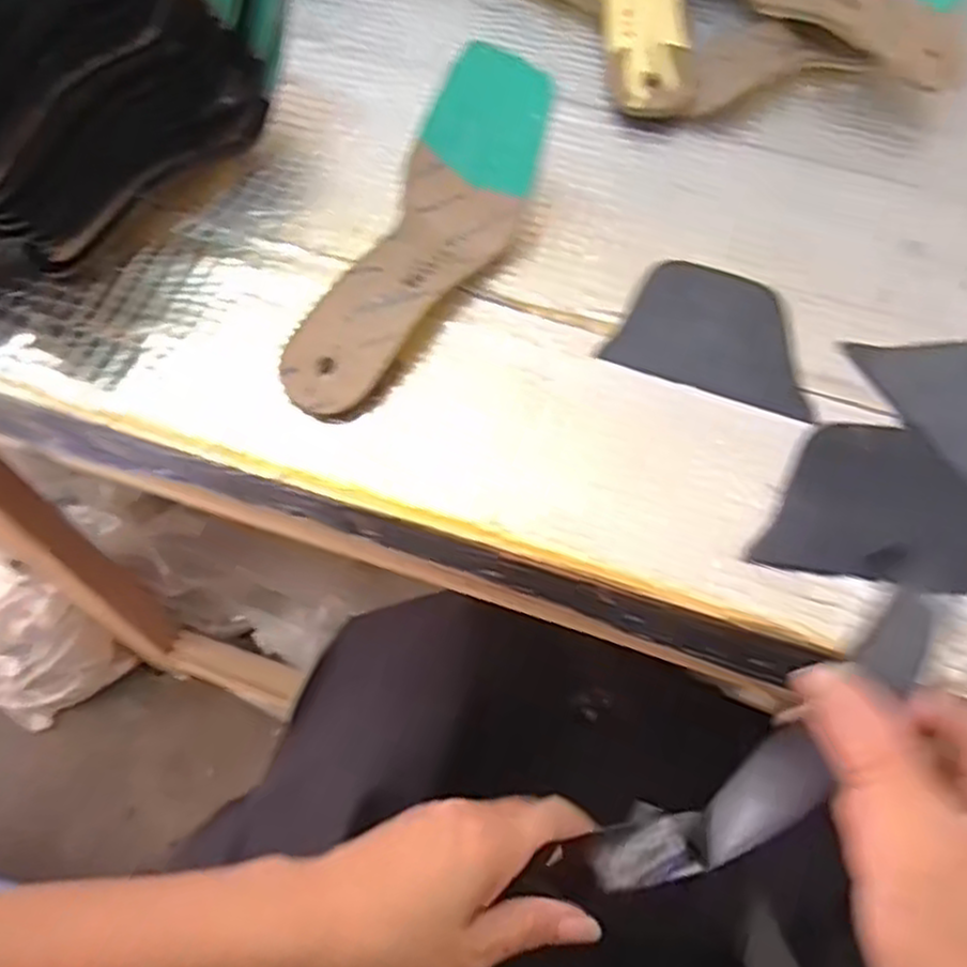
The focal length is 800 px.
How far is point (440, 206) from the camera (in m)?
0.404
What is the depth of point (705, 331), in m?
0.451
